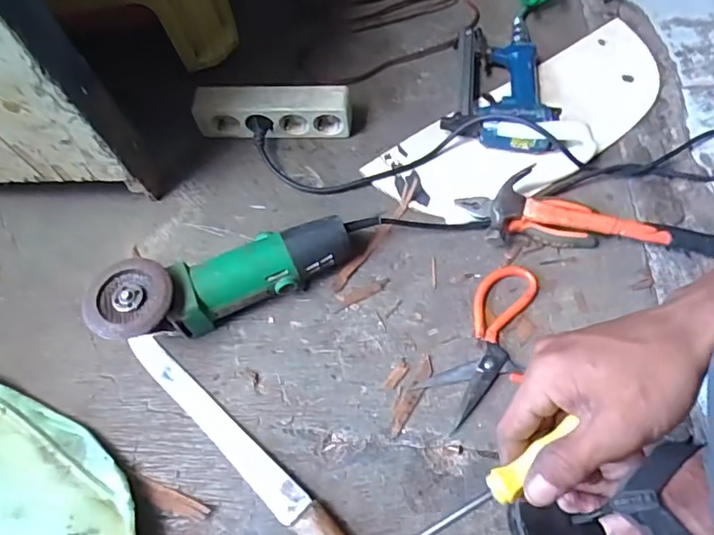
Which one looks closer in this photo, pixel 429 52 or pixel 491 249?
pixel 491 249

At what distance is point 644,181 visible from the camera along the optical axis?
25.47 inches

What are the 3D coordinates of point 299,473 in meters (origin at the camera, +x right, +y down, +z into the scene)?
(-0.055, 0.199, 0.512)

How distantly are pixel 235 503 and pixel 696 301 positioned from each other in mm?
421

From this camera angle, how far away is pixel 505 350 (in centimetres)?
55.6

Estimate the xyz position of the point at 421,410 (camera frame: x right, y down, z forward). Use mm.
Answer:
(65, 143, 533)

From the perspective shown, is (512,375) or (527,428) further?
(512,375)

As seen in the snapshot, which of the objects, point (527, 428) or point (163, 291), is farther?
point (163, 291)

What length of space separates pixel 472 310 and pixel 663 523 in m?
0.249

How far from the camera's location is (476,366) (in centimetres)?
54.8

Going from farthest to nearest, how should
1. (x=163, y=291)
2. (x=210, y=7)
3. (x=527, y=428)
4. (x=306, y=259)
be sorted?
1. (x=210, y=7)
2. (x=306, y=259)
3. (x=163, y=291)
4. (x=527, y=428)

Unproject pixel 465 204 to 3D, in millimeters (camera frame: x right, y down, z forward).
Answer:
(126, -74, 620)

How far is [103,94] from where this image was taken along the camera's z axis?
1.806 feet

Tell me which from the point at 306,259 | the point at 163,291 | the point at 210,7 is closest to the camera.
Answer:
the point at 163,291

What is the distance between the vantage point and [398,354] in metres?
0.562

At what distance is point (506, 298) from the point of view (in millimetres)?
584

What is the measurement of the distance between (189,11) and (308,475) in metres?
0.578

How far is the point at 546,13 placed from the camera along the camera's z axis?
0.797m

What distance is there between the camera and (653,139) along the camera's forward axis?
67.9 centimetres

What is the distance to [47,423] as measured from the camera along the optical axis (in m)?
0.532

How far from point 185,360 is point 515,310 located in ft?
1.170

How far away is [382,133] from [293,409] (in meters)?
0.366

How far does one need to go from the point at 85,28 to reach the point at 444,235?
0.469 m
